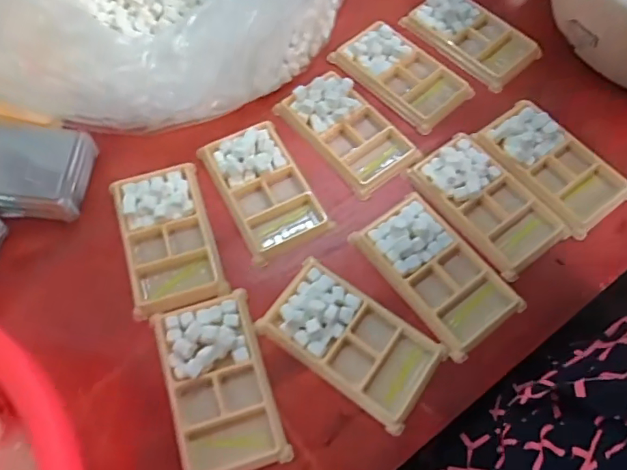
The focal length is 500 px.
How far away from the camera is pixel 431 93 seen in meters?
0.526

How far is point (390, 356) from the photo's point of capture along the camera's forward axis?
406 mm

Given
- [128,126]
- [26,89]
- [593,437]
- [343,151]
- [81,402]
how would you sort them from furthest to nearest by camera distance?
1. [343,151]
2. [128,126]
3. [26,89]
4. [81,402]
5. [593,437]

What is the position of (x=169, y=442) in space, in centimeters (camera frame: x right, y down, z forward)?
(-11.0, 15.8, 37.9)

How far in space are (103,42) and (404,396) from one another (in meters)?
0.405

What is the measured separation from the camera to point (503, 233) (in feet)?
1.502

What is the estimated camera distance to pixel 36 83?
0.413 meters

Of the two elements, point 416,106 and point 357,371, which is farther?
point 416,106

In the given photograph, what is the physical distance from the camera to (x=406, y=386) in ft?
1.301

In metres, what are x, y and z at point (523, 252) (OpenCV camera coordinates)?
(0.184, 0.015, 0.449)

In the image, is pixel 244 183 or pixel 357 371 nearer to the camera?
pixel 357 371

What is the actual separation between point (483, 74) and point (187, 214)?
0.340 meters

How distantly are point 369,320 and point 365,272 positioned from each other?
1.77 inches

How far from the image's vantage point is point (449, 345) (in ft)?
1.352

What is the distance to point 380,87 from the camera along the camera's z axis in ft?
1.735

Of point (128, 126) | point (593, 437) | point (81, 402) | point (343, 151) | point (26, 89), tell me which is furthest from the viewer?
point (343, 151)

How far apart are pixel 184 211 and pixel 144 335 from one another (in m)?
0.114

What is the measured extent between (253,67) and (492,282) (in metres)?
0.309

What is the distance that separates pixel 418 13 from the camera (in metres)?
0.570

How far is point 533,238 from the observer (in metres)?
0.459

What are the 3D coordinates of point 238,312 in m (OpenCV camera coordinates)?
(-0.062, 0.064, 0.412)

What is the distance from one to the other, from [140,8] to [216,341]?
1.293ft

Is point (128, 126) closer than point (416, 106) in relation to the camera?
Yes
